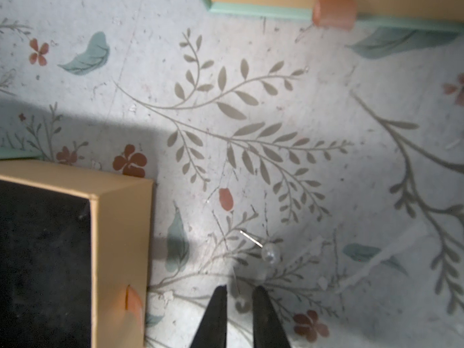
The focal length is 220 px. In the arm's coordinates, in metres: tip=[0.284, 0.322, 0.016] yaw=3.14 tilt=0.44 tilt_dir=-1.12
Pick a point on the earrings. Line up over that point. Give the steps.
Earrings: at (240, 300)
Going straight down, the gripper lands at: (246, 291)
Offset right in the picture: about -0.003 m
Offset up in the picture: about -0.005 m
Picture right, in the arm's axes = (cos(yaw), sin(yaw)) = (cos(3.14), sin(3.14)) = (-1.000, 0.002)
Picture up, in the arm's axes = (-sin(yaw), cos(yaw)) = (-0.002, -1.000)
Move = offset right * picture right + offset up * picture up = -0.003 * (-1.000, 0.002) + (-0.005) * (-0.002, -1.000) = (0.003, 0.005) m
Goal = tip + move = (0.284, 0.322) + (0.003, 0.005) = (0.287, 0.327) m
Length of the move = sqrt(0.003^2 + 0.005^2) = 0.006 m
Lined up before the move (within 0.02 m)? 0.006 < 0.02, so yes
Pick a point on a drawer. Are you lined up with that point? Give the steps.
Drawer: at (21, 253)
Going straight down, the gripper lands at: (246, 291)
Offset right in the picture: about -0.096 m
Offset up in the picture: about 0.016 m
Picture right, in the arm's axes = (cos(yaw), sin(yaw)) = (cos(3.14), sin(3.14)) = (-1.000, 0.002)
Picture up, in the arm's axes = (-sin(yaw), cos(yaw)) = (-0.002, -1.000)
Move = offset right * picture right + offset up * picture up = -0.096 * (-1.000, 0.002) + 0.016 * (-0.002, -1.000) = (0.096, -0.016) m
Goal = tip + move = (0.284, 0.322) + (0.096, -0.016) = (0.380, 0.306) m
Length of the move = sqrt(0.096^2 + (-0.016)^2) = 0.097 m
Lined up (within 0.02 m)? 0.097 >= 0.02, so no
